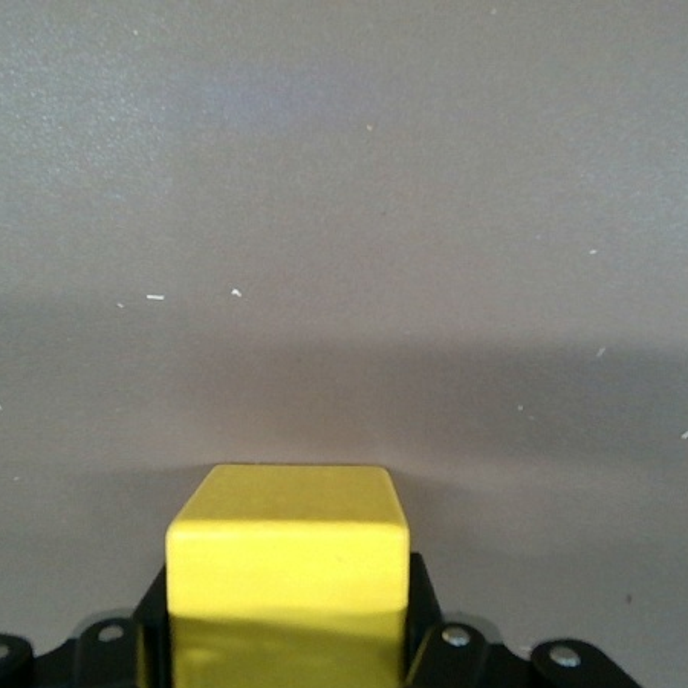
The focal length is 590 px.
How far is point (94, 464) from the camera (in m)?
0.17
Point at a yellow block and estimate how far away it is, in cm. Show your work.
Position in the image: (286, 557)
Edge pixels: (168, 599), (405, 599)
Span in pixels = 405 - 168 = 237 px
True span ~ 4.8 cm
Depth = focal length * true span / span in pixels = 590 * 4.8 / 237 = 11.9 cm
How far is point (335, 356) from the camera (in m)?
0.16
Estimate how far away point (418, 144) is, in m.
0.15
